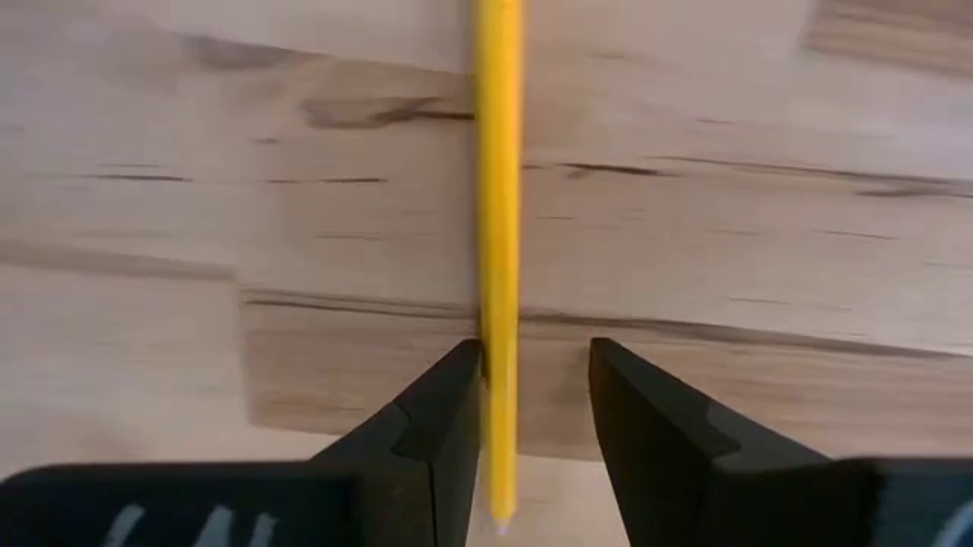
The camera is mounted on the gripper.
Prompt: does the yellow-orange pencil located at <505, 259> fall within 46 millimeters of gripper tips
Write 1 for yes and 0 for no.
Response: 1

